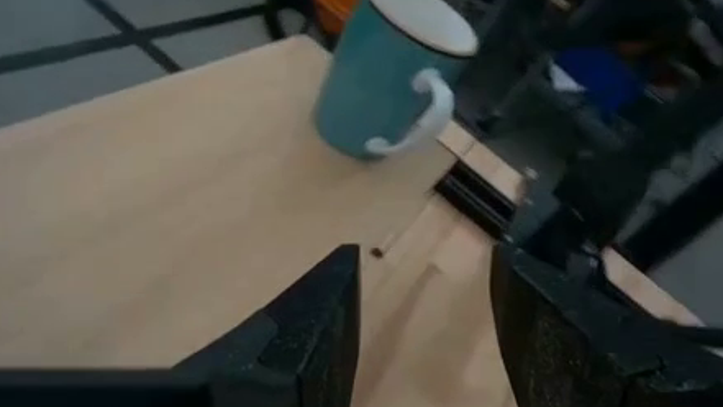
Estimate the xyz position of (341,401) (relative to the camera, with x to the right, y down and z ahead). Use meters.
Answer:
(-0.003, 0.032, 0.086)

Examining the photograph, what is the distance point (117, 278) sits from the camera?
273mm

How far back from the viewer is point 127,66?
186.5 centimetres

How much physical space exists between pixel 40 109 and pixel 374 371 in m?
1.510

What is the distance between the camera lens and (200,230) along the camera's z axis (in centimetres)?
31.5

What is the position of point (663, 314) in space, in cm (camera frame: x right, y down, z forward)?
(42.7, 15.7, 73.6)

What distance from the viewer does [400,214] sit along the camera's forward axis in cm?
40.8

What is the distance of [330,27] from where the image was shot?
8.264 ft

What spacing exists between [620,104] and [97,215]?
2.808 meters

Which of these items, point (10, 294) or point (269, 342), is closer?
point (269, 342)

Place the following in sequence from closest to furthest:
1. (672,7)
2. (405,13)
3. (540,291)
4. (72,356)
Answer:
(540,291)
(72,356)
(672,7)
(405,13)

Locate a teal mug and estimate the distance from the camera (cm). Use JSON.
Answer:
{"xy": [382, 68], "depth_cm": 37.0}

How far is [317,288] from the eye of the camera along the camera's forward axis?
8.5cm

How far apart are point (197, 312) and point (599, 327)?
0.803 feet

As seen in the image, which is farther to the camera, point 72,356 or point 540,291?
point 72,356

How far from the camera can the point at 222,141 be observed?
37.1 cm

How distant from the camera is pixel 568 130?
297.0 cm

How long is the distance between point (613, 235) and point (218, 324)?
0.516m
